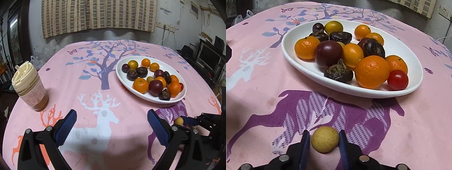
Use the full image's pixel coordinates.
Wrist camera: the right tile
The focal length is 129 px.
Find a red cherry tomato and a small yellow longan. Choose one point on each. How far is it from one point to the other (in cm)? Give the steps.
Red cherry tomato: at (397, 80), depth ≈ 14.3 cm
Small yellow longan: at (325, 139), depth ≈ 11.1 cm
Difference in the image plane ≈ 11.1 cm
Depth difference = 14.3 − 11.1 = 3.2 cm
Distance = √(difference in the image plane² + depth difference²) = √(11.1² + 3.2²) = 11.6 cm
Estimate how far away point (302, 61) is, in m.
0.191
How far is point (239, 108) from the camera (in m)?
0.144
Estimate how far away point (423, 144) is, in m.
0.119
